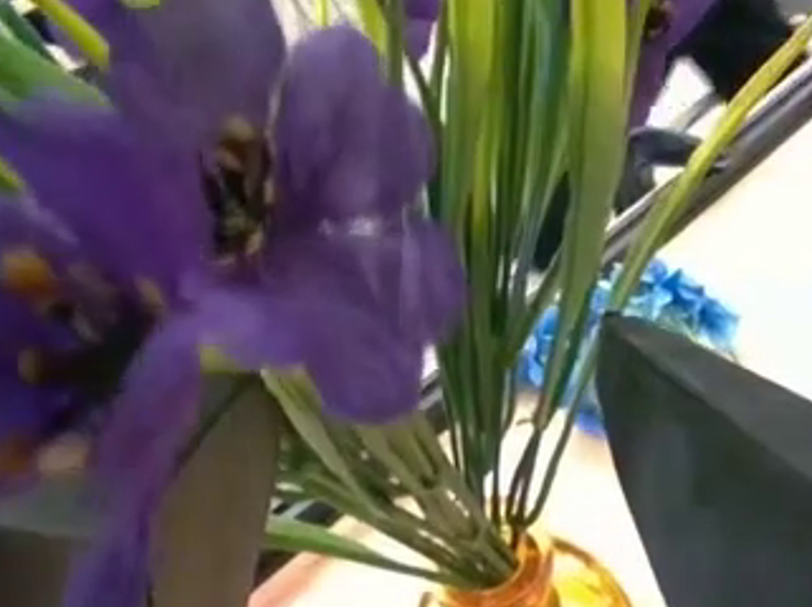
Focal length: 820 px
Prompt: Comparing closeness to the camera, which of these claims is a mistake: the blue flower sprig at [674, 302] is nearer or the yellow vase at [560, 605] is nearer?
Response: The blue flower sprig is nearer.

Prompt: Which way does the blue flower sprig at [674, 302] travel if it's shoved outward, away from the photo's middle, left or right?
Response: Right.

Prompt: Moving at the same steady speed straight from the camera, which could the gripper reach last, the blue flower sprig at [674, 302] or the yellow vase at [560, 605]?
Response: The blue flower sprig.

